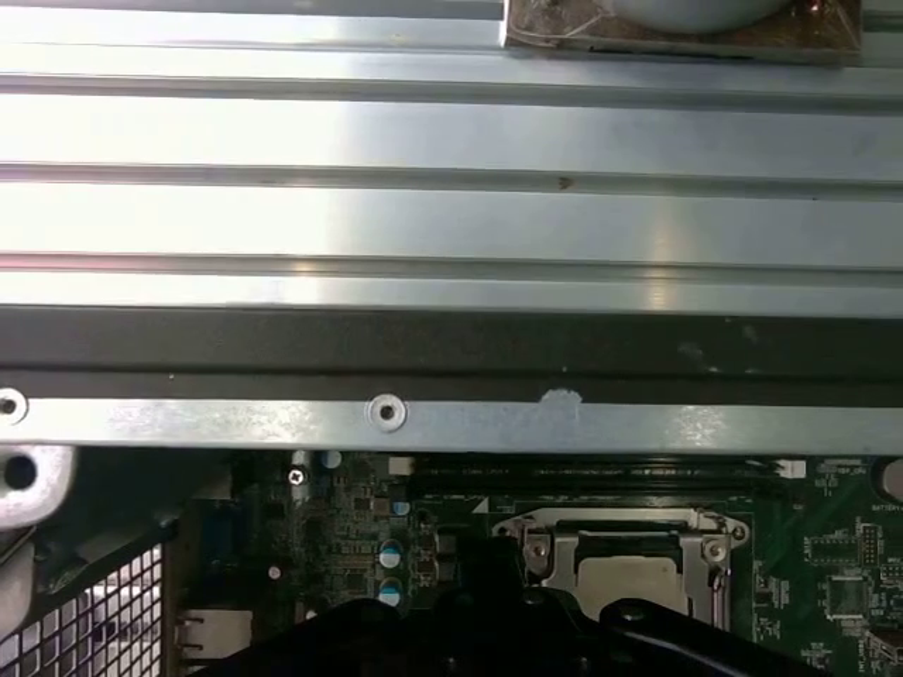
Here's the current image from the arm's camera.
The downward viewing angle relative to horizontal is 88 degrees.
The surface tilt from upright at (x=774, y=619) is 90 degrees.
